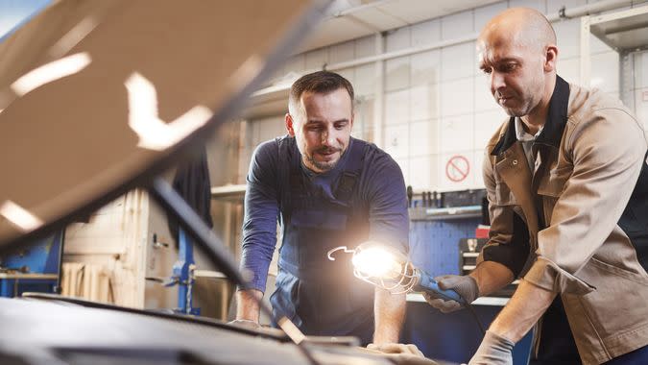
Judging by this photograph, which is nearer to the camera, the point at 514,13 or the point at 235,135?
the point at 514,13

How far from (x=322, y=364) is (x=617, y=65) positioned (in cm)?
382

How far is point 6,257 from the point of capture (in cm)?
31

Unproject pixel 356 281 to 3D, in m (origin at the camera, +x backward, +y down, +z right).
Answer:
(-1.73, 0.28, 0.09)

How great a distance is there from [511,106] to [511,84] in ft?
0.18

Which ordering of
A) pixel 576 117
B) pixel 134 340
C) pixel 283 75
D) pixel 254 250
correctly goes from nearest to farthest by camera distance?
pixel 134 340 < pixel 576 117 < pixel 254 250 < pixel 283 75

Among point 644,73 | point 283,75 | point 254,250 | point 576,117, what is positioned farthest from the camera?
point 283,75

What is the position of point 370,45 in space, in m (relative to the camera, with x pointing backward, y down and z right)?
(-4.95, -1.11, 0.37)

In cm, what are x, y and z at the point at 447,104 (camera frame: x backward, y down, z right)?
(-443, -57, 90)

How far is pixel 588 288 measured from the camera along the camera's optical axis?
3.76 feet

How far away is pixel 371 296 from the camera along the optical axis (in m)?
1.74

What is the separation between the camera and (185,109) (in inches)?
11.9

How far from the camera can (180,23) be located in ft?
1.07

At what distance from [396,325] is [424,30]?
3.56 meters

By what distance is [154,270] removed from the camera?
513cm

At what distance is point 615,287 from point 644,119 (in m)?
2.74

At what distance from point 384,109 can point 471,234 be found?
143cm

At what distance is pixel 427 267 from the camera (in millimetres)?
3928

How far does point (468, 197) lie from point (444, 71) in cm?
118

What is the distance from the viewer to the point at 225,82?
0.99 ft

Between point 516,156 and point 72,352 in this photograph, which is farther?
point 516,156

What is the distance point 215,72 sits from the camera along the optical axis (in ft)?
1.01

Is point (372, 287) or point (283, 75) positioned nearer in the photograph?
point (372, 287)
